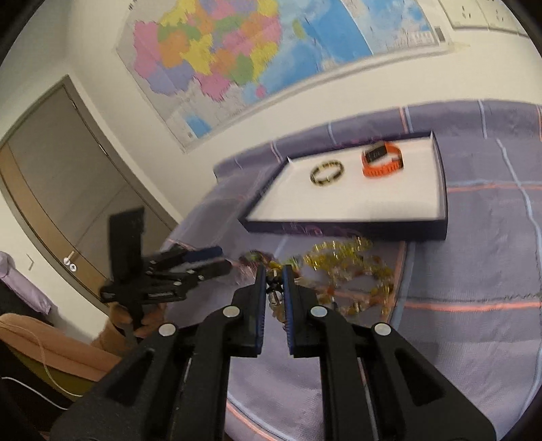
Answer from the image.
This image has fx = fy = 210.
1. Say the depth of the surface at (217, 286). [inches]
11.8
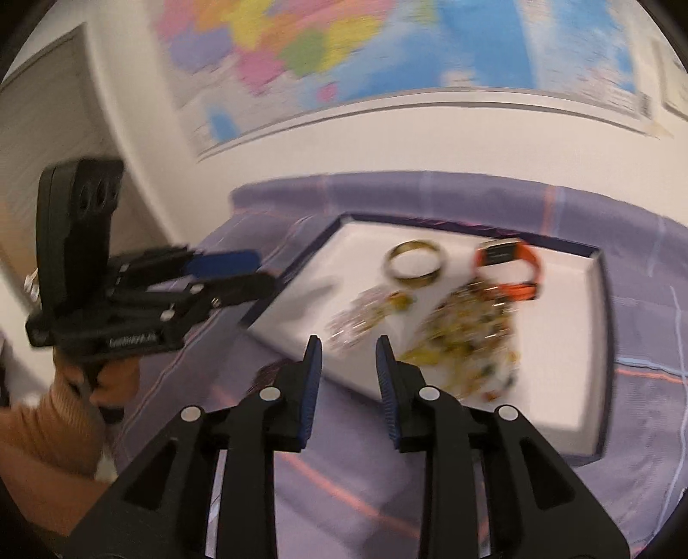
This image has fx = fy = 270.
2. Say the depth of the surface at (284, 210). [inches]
19.7
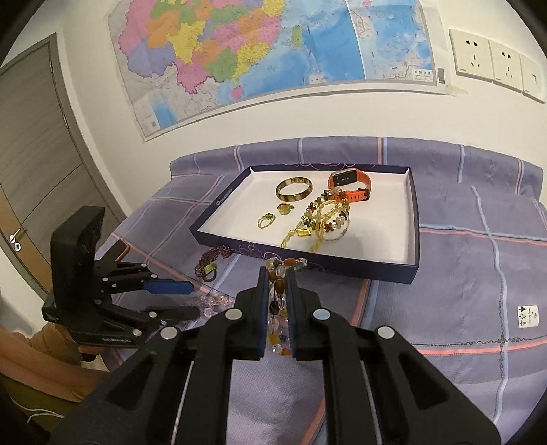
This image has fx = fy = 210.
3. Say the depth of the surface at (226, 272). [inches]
10.2
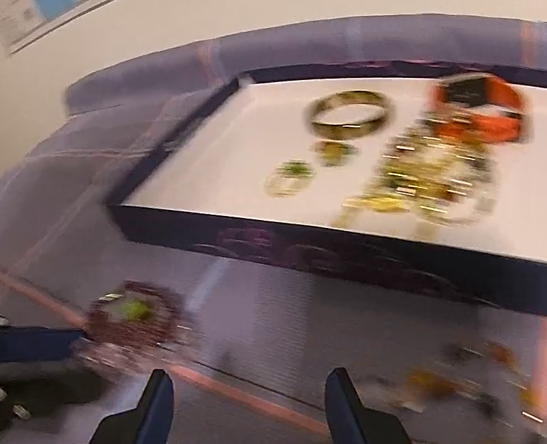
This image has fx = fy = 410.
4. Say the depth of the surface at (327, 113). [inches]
12.0
